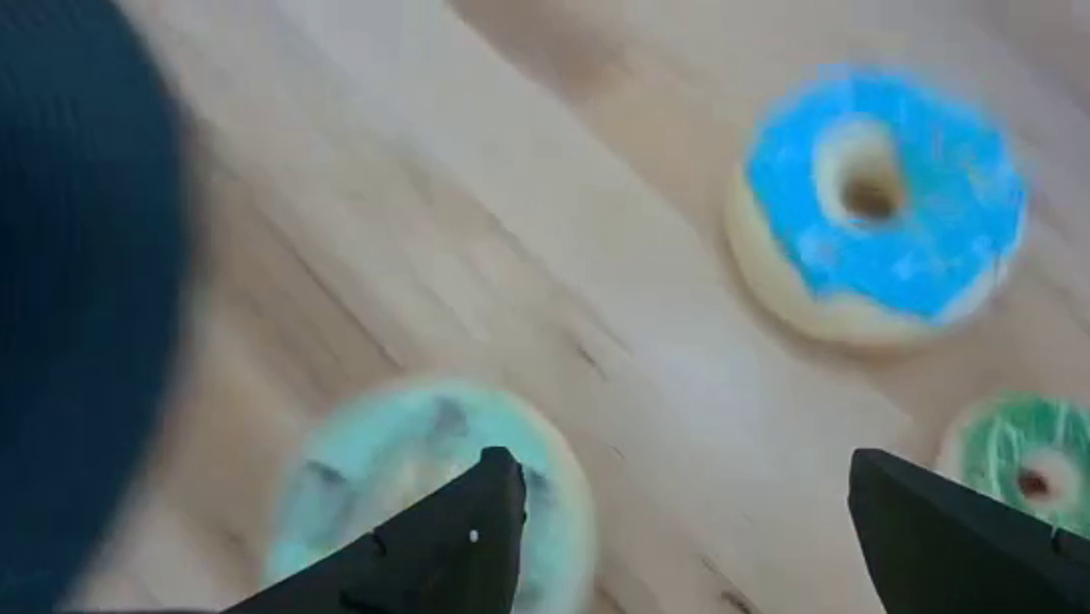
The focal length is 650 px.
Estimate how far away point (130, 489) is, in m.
0.19
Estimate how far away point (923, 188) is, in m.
0.18
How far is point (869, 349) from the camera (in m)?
0.19
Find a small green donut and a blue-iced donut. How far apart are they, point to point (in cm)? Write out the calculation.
Small green donut: pixel (1035, 451), depth ≈ 16.6 cm
Blue-iced donut: pixel (875, 206), depth ≈ 18.2 cm
Difference across the image ≈ 7.6 cm
Depth difference = 18.2 - 16.6 = 1.6 cm
Total distance = sqrt(difference across the image^2 + depth difference^2) = sqrt(7.6^2 + 1.6^2) = 7.8 cm
